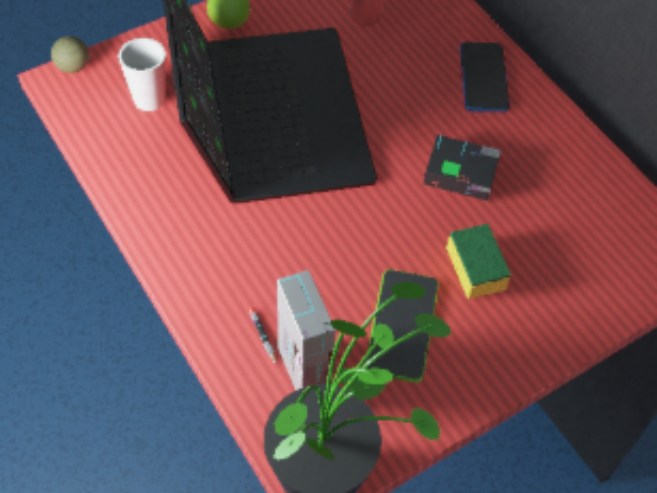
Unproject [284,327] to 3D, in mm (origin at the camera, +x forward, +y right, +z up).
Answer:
(1212, -53, -98)

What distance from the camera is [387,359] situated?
1.295 metres

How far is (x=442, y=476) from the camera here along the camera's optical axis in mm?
2149

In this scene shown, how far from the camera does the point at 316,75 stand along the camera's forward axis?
155.4cm

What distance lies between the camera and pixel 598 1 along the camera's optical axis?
4.787ft

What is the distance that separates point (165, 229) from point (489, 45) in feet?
1.989

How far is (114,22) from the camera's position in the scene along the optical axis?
2853 mm

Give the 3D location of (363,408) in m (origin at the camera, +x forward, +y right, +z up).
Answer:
(1.138, 0.040, -0.183)

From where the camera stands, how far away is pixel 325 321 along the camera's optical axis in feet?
3.720

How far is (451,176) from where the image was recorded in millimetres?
1431

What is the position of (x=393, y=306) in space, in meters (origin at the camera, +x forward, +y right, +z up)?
(1.338, 0.087, -0.080)

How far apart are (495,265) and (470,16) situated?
51.4cm

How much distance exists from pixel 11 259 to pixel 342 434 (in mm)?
1518

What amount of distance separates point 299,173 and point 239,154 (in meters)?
0.094

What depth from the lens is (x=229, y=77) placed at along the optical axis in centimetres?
154.4

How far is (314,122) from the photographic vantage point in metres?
1.502
